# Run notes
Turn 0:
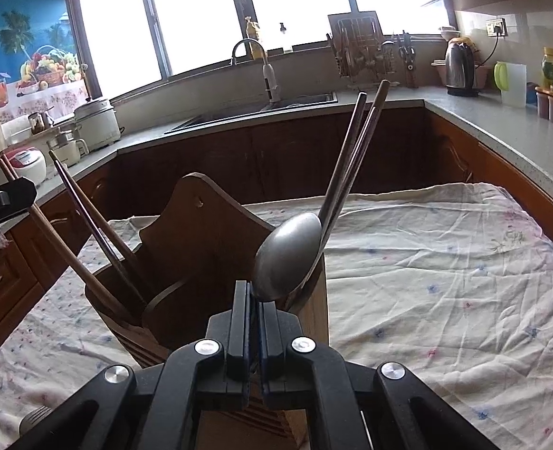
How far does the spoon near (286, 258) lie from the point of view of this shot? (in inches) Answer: 3.9
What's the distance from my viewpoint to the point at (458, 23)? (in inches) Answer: 48.5
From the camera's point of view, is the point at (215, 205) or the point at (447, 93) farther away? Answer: point at (447, 93)
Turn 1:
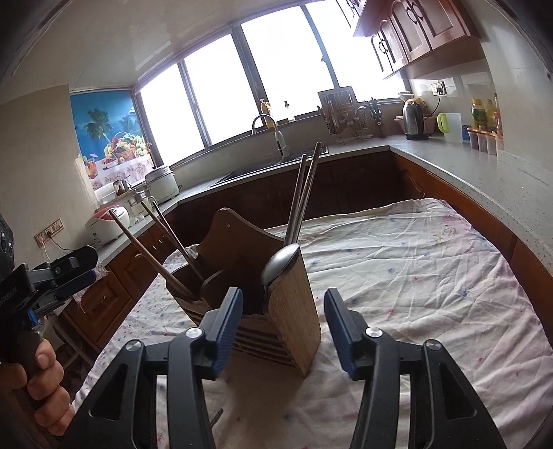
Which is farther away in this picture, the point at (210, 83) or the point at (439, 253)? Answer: point at (210, 83)
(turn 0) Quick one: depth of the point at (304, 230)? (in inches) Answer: 4.0
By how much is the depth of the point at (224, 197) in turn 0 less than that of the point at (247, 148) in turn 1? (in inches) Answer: 60.9
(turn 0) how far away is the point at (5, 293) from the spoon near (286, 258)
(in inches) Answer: 44.0
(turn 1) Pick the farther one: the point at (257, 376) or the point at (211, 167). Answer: point at (211, 167)
